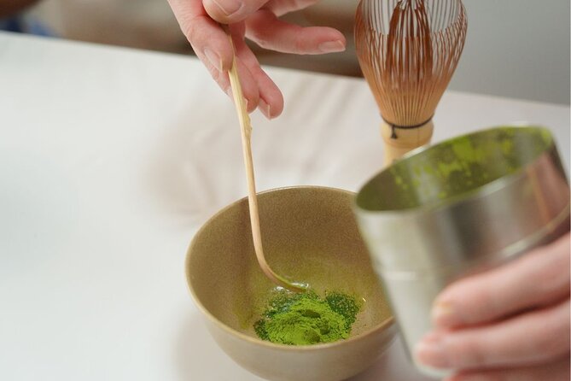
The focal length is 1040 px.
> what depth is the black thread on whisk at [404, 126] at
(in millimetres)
659 millimetres.
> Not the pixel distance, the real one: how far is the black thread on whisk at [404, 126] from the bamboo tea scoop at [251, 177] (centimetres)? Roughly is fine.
12 centimetres.
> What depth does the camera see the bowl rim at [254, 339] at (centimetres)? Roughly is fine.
50 centimetres.
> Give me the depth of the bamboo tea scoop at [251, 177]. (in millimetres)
594 millimetres.
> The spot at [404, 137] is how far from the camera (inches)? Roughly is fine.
26 inches.
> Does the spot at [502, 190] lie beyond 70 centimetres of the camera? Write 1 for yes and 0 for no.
0
